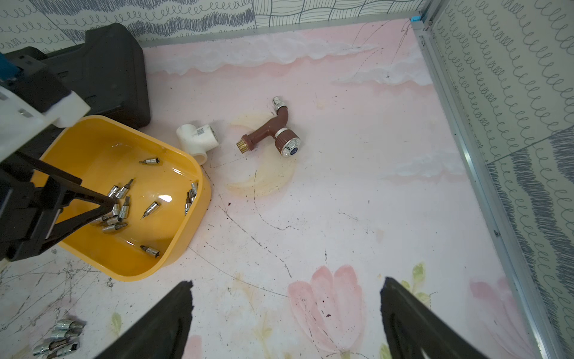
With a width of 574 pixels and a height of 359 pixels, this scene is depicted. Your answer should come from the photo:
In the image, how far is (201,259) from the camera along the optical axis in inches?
11.91

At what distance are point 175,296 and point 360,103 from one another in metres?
0.38

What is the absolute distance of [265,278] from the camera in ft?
0.95

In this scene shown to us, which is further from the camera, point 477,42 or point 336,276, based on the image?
point 477,42

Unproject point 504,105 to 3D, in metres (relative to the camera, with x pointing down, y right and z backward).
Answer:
(-0.108, 0.370, -0.337)

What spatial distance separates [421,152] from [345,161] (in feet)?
0.42

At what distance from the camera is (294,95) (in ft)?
1.26

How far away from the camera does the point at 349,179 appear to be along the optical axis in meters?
0.33

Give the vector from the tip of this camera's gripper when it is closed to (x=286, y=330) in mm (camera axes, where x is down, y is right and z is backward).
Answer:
(145, 2, -177)

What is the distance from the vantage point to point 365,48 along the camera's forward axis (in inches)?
16.18

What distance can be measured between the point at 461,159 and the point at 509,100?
0.383ft

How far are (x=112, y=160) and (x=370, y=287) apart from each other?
462 mm

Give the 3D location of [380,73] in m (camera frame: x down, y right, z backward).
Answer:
(-0.185, 0.188, -0.391)

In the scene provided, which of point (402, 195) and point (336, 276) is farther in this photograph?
point (402, 195)

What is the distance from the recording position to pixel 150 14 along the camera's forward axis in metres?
0.41

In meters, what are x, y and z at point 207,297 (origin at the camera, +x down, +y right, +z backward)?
(0.163, -0.110, -0.287)

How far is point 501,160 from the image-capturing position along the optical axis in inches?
13.81

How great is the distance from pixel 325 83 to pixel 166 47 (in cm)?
34.9

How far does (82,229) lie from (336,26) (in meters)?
0.57

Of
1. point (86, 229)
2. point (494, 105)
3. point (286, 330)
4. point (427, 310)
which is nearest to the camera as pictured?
point (427, 310)

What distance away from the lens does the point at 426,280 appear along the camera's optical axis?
11.12 inches

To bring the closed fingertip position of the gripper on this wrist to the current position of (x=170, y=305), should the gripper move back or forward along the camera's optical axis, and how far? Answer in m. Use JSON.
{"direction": "back", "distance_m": 0.017}

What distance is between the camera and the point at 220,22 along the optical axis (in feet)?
1.44

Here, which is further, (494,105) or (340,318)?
(494,105)

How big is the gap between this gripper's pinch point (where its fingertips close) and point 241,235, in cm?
22.9

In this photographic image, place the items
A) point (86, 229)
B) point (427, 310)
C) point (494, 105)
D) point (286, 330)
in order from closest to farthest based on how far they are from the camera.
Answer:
point (427, 310) → point (286, 330) → point (86, 229) → point (494, 105)

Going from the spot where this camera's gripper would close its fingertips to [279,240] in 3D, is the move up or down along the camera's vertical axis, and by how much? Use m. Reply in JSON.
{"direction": "down", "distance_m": 0.042}
